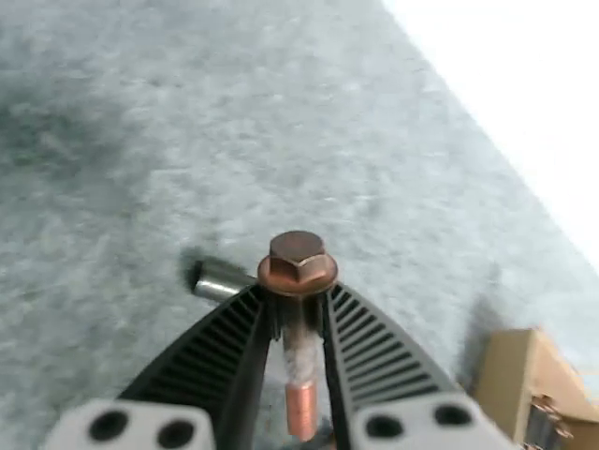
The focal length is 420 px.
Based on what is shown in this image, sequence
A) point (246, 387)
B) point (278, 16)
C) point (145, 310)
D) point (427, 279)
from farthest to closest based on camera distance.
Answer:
point (427, 279) → point (278, 16) → point (145, 310) → point (246, 387)

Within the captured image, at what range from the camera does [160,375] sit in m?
0.086

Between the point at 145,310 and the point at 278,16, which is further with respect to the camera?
the point at 278,16

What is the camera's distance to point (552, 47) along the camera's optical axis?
354mm

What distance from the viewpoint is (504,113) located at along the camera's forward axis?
417 millimetres

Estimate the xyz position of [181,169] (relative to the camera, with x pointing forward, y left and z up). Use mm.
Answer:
(220, 63, 29)

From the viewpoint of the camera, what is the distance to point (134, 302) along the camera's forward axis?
19.2cm

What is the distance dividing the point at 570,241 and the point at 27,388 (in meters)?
0.557

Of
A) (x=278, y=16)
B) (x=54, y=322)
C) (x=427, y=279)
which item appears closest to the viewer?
(x=54, y=322)

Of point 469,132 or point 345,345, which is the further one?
point 469,132

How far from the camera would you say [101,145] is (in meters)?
0.198

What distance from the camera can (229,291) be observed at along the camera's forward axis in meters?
0.209

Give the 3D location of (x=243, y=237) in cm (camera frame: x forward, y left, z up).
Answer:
(23.5, 3.2, -0.7)

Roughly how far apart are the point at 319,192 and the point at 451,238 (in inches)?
5.74

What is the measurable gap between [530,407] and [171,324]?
1.001 ft

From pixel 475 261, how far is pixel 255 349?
0.317 m

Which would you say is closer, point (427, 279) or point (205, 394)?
point (205, 394)

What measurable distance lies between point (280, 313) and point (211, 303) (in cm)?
10.6

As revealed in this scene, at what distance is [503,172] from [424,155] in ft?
0.435

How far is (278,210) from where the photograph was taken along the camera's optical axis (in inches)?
9.98

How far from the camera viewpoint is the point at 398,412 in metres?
0.072

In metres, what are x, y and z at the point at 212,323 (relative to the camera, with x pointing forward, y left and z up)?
(0.106, 0.022, -0.025)

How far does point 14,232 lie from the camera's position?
0.558 ft
